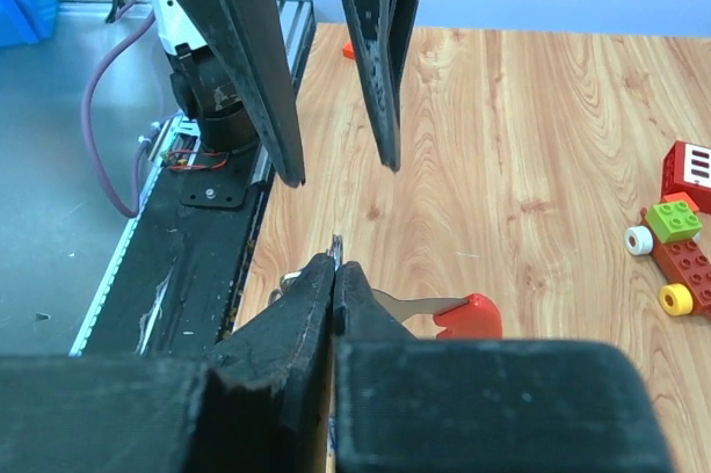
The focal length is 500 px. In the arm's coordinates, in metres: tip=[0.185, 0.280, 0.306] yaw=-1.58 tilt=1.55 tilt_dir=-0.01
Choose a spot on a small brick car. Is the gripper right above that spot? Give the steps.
Small brick car: pixel (684, 254)
Spot straight below the gripper: (349, 469)
Offset right in the image ~ 0.304 m
Offset up in the image ~ 0.171 m
Image right, in the arm's axes = (cos(yaw), sin(yaw)) = (cos(-1.58), sin(-1.58)) = (-0.009, -1.000)
Image up, in the arm's axes = (-sin(yaw), cos(yaw)) = (1.000, -0.009)
Move = offset right * image right + offset up * image up = 0.304 * (-0.009, -1.000) + 0.171 * (1.000, -0.009) = (0.168, -0.306) m
Target = tip + move = (0.185, 0.280) + (0.168, -0.306) = (0.353, -0.026) m
Length of the move = sqrt(0.168**2 + (-0.306)**2) = 0.349 m
Lined up (within 0.02 m)? 0.349 >= 0.02, so no
